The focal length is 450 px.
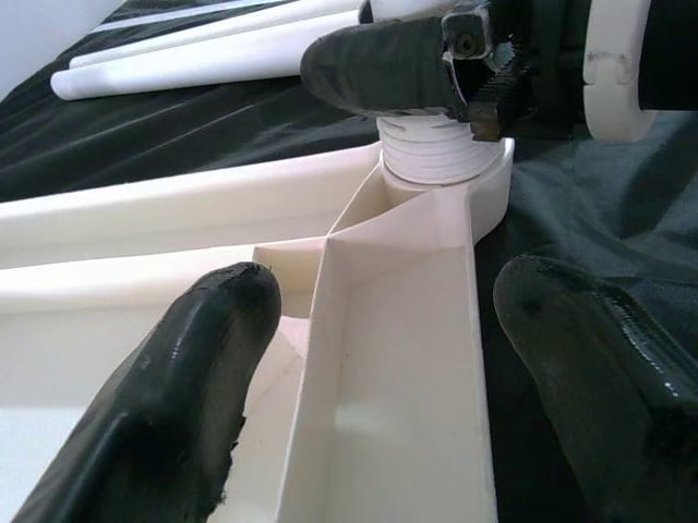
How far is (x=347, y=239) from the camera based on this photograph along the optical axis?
0.182m

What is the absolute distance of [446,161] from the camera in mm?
172

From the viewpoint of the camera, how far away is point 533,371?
8.9 cm

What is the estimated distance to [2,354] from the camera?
231 millimetres

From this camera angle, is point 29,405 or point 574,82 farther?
point 29,405

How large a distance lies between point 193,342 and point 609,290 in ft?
0.217

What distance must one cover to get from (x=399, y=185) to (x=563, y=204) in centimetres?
8.9

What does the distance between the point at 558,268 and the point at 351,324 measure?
0.108 m

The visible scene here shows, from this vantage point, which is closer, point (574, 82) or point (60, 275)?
point (574, 82)

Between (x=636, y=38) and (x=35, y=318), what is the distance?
0.288 metres

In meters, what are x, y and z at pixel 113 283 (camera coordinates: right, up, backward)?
(-0.117, -0.012, -0.216)

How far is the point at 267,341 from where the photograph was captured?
93mm

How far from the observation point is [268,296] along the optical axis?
0.091 metres

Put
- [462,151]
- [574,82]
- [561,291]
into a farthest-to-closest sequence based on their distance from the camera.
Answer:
[462,151] → [574,82] → [561,291]

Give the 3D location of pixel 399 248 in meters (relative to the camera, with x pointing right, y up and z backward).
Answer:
(0.020, 0.005, -0.187)

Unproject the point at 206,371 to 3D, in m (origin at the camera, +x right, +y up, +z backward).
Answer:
(-0.021, -0.016, -0.064)

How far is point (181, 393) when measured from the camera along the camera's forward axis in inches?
2.32

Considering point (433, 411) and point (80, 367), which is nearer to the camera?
point (433, 411)

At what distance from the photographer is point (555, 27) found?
10.3 centimetres

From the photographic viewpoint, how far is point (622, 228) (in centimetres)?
20.3

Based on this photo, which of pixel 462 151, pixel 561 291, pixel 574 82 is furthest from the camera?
pixel 462 151

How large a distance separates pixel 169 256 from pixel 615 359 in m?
0.181

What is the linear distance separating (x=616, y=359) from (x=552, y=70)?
0.252 feet
